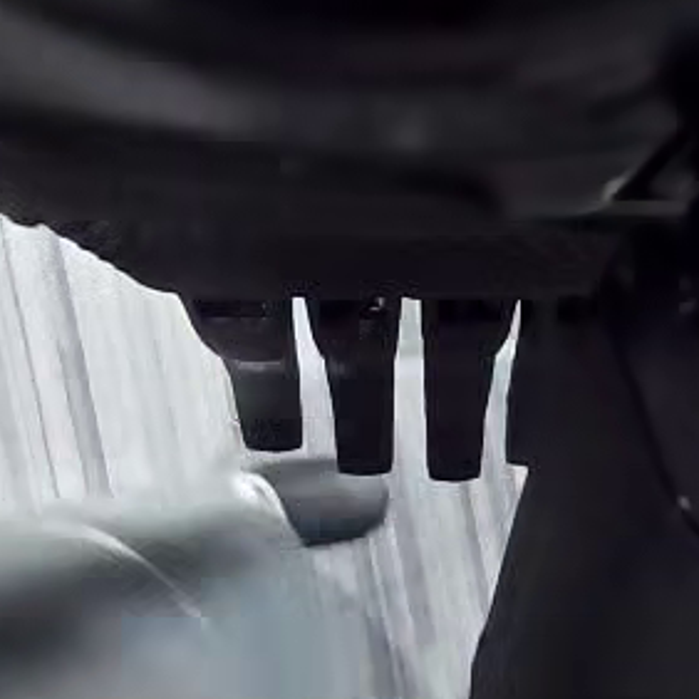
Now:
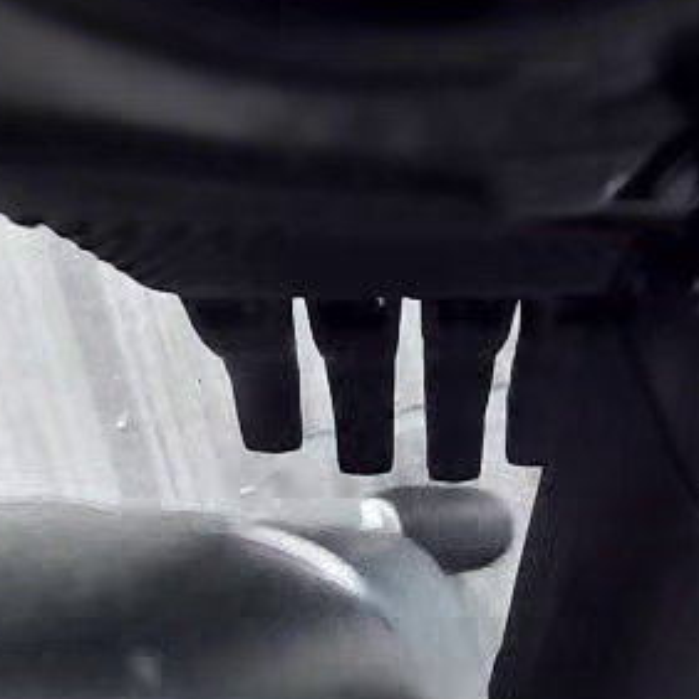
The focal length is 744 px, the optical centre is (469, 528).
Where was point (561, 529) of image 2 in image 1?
on the gripper
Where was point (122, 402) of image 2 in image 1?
hidden
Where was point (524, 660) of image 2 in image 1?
on the gripper
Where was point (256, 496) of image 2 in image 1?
hidden
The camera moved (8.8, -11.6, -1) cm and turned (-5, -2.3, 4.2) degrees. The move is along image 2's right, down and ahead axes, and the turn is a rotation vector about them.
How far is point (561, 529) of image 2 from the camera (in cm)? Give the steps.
Same point in image 1: it moves with the camera, so can't triangulate
Depth ≈ 7.0 cm
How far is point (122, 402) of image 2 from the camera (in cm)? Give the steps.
Same point in image 1: hidden, so can't triangulate
Depth ≈ 57.1 cm
